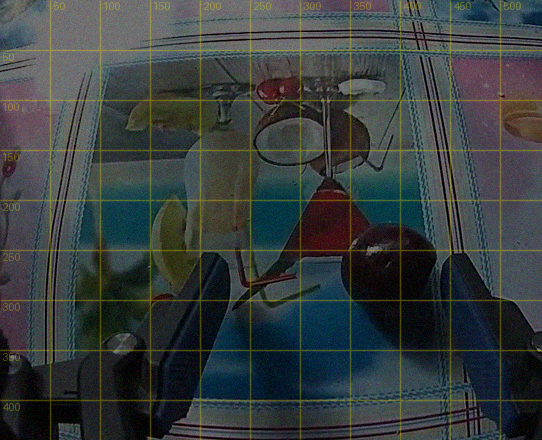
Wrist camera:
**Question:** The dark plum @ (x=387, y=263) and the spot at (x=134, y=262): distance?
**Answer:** About 0.085 m.

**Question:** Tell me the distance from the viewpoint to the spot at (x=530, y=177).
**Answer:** About 0.138 m.

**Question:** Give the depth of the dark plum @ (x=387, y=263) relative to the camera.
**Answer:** About 0.113 m.

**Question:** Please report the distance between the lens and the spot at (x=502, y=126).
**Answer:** About 0.145 m.

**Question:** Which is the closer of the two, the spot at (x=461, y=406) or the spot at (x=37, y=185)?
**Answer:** The spot at (x=461, y=406).

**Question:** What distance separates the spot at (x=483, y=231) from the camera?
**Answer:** About 0.135 m.

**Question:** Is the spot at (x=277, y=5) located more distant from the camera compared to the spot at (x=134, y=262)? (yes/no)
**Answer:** Yes.

